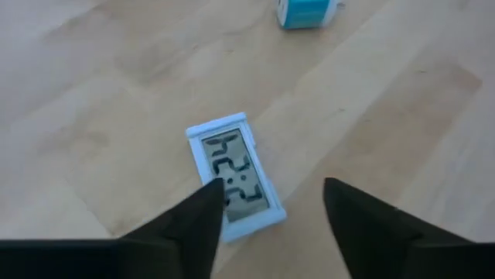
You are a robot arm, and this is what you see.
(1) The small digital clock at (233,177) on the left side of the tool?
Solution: Yes
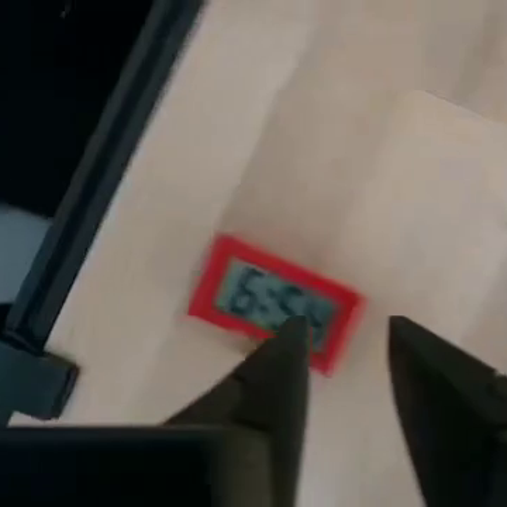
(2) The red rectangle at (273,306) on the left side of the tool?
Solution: Yes
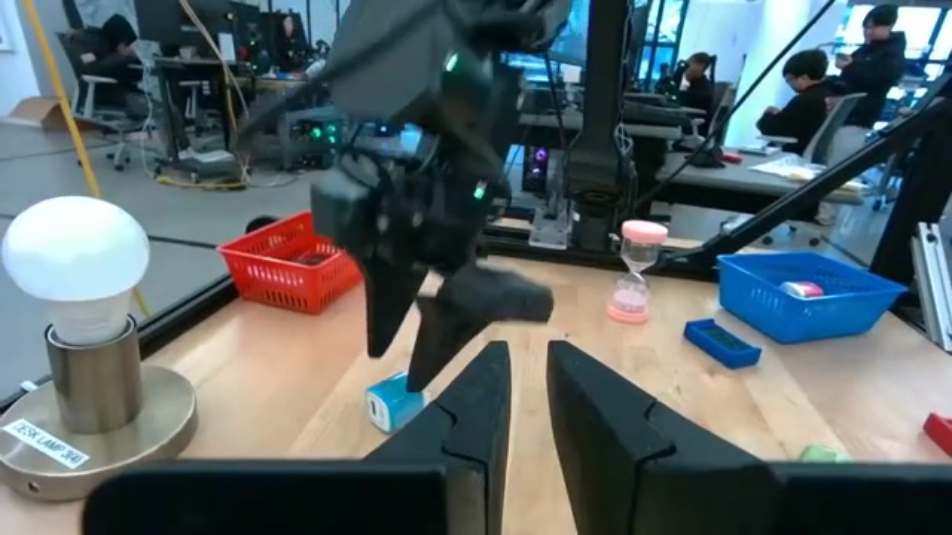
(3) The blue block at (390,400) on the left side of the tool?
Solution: Yes
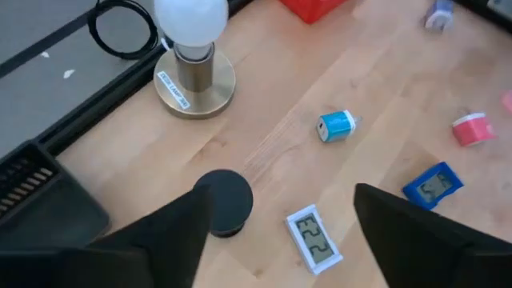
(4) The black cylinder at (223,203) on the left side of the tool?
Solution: Yes
